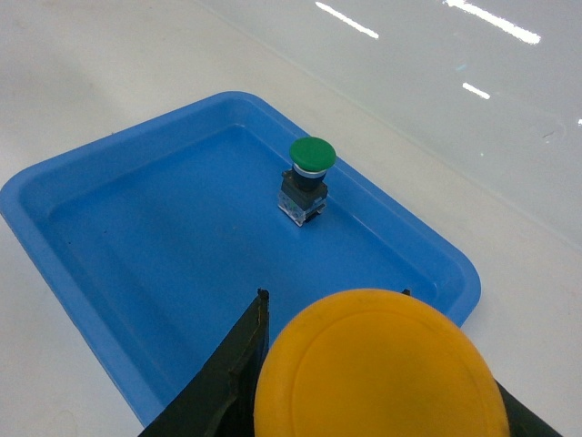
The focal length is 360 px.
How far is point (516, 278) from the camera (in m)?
0.350
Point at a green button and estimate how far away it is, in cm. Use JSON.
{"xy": [312, 154], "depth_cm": 29.2}
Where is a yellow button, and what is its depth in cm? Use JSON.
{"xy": [368, 363], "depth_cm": 6.2}
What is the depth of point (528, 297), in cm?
33.8
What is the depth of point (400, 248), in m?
0.337
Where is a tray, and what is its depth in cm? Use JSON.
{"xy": [155, 229], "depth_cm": 31.4}
